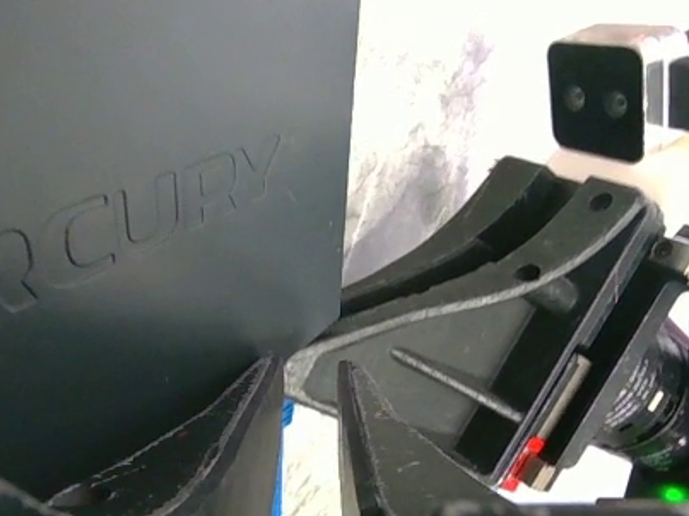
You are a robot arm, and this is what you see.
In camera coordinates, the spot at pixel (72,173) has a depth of 9 cm.
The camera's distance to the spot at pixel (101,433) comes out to 11 cm.
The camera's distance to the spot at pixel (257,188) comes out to 12 cm.
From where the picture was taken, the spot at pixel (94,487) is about 7 cm away.
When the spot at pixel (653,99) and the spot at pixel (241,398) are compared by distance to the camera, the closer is the spot at pixel (241,398).
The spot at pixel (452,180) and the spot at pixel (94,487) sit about 26 cm from each other.
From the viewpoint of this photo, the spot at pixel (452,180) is 31 cm away.
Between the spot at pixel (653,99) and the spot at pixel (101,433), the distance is 20 cm.
